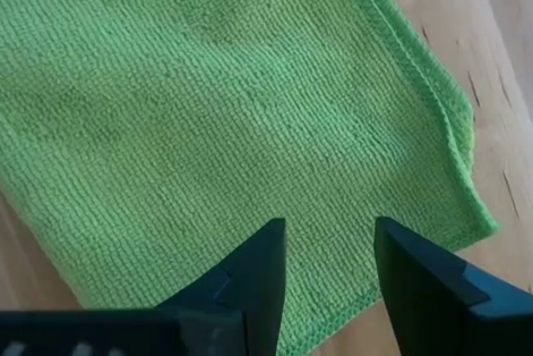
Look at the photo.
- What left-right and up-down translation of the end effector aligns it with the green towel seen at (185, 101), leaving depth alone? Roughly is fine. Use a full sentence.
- Aiming the tool tip at the green towel without moving forward requires 5 centimetres to the left and 3 centimetres up.
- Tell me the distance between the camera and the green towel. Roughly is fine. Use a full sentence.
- As far as I can tell, the green towel is 13 centimetres from the camera.
